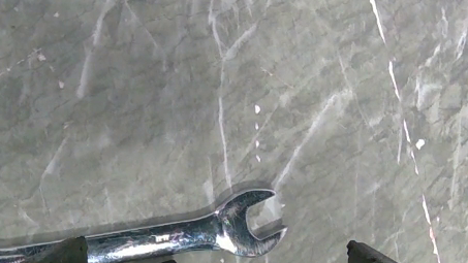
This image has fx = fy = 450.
Question: The wrench near <138, 240> — how far ahead of the fingertips along the approach axis? Tell me briefly.
Answer: Roughly 2.3 in ahead of the tips.

Question: The wrench near <138, 240> sideways from the fingers: how far? Tell me briefly.
Answer: Something like 1.9 in left.

